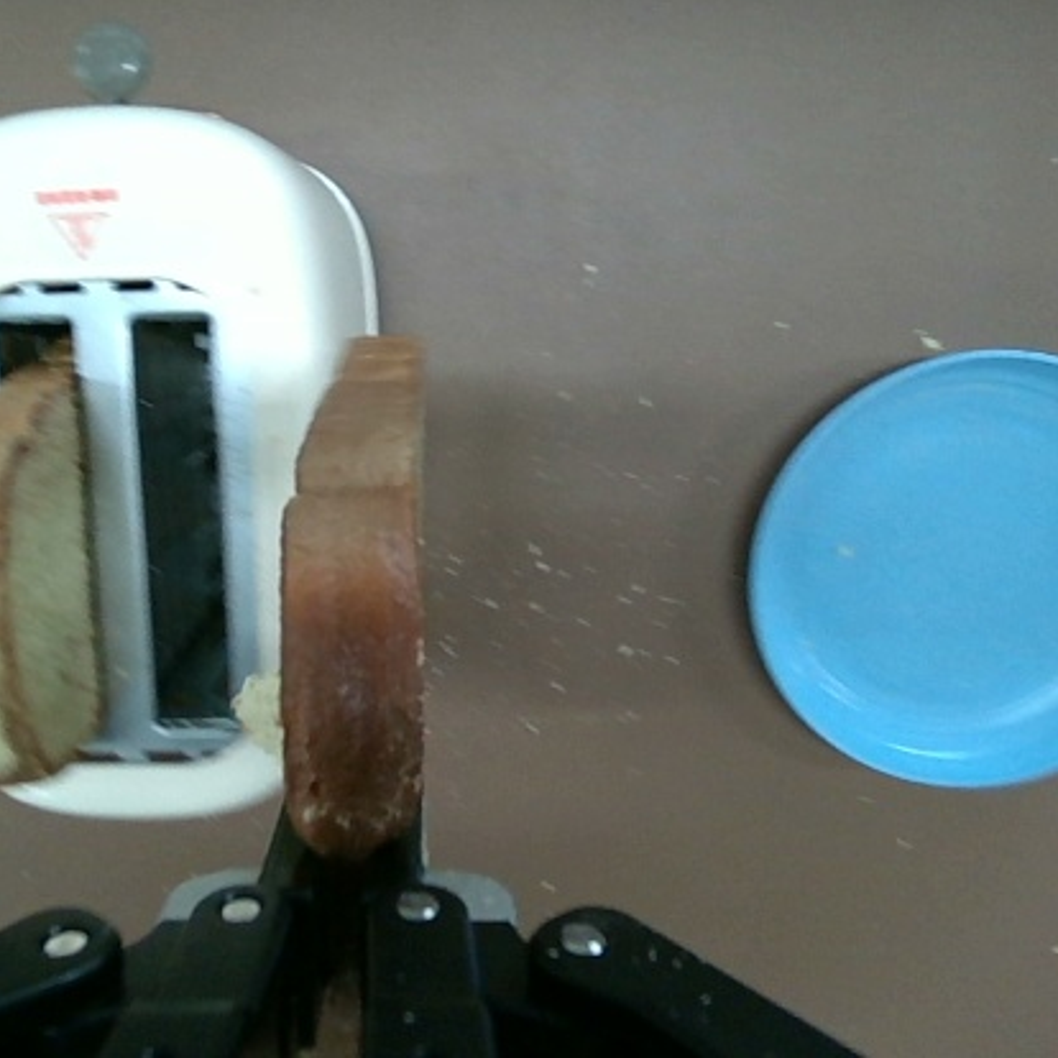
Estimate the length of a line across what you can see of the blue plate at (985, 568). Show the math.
True span ≈ 19.8 cm
Edge pixels: (983, 351), (983, 785)
Span in pixels = 785 − 351 = 434 px
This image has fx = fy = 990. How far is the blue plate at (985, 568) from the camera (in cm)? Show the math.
Depth = focal length × true span / span in pixels = 990 × 19.8 / 434 = 45.2 cm
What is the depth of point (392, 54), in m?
0.425
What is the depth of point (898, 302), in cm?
43.6
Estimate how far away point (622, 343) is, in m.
0.443
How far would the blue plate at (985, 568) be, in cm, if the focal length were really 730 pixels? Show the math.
Depth = focal length × true span / span in pixels = 730 × 19.8 / 434 = 33.3 cm
